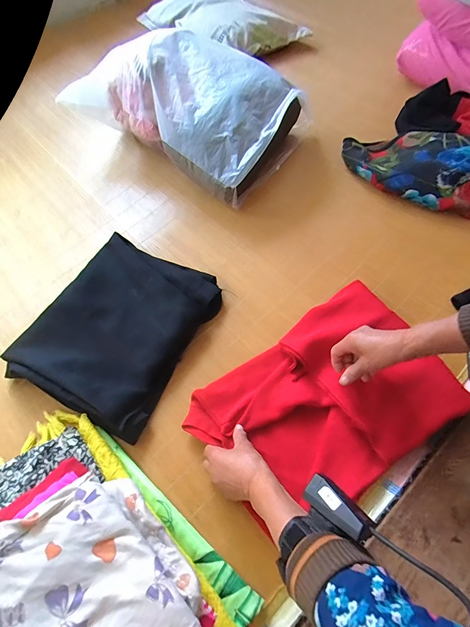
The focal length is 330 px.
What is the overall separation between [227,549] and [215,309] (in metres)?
0.377

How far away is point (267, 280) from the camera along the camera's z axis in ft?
2.189

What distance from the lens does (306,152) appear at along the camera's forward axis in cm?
81.8

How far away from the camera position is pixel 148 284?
63.3 cm

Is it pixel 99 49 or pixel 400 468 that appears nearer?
pixel 400 468

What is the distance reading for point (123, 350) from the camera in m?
0.587

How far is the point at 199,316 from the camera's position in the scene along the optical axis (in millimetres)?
602

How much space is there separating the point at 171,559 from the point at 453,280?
64.7cm

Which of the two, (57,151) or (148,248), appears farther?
(57,151)

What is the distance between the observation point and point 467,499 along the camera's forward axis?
0.453 meters

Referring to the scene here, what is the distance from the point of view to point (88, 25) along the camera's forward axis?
46.08 inches

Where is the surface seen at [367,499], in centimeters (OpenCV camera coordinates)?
(18.9, 26.6, 46.7)

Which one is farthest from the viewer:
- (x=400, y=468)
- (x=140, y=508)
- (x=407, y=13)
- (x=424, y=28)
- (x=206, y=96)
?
(x=407, y=13)

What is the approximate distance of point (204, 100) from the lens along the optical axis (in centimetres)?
69.0

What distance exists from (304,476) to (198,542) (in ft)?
0.575

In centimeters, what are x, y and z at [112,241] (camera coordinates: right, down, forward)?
(-25.2, -14.9, 67.6)

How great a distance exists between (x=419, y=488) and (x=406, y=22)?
53.84 inches

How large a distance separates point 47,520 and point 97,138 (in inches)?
36.35

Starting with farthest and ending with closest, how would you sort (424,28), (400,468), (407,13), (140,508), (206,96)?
1. (407,13)
2. (424,28)
3. (206,96)
4. (400,468)
5. (140,508)

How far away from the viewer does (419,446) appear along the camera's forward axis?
0.482 meters

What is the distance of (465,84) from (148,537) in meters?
1.160

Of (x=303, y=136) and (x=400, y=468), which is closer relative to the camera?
(x=400, y=468)

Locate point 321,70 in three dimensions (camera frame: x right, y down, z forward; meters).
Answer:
(0.254, -0.711, 0.958)
